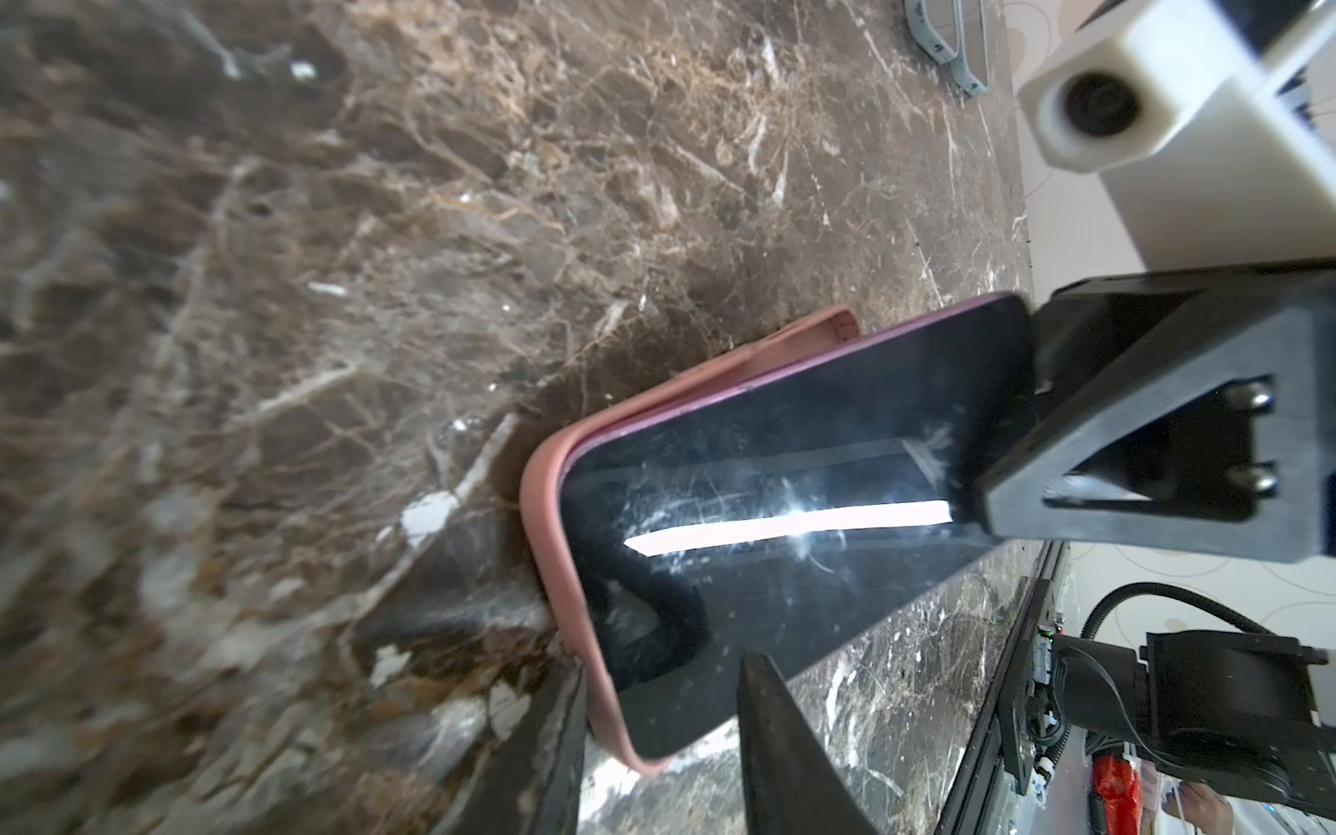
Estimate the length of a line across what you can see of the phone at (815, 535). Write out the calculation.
True span ≈ 7.1 cm
Opposite edges: (760, 375), (851, 638)
Apparent span = sqrt((851 - 760)^2 + (638 - 375)^2) = 278 px
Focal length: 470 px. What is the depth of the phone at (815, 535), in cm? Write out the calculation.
Distance = focal length * true span / apparent span = 470 * 7.1 / 278 = 12.0 cm
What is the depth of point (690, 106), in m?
0.139
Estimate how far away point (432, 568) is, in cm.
8.3
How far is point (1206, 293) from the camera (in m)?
0.122
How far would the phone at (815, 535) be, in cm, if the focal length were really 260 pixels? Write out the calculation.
Distance = focal length * true span / apparent span = 260 * 7.1 / 278 = 6.6 cm
